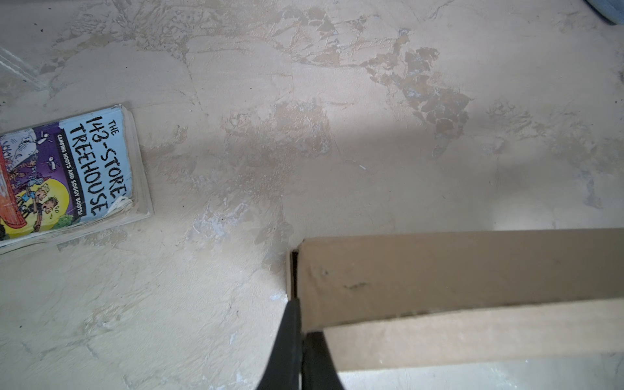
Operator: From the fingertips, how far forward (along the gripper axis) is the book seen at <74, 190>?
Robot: Close to 145 mm.
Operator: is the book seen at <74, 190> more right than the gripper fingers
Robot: No
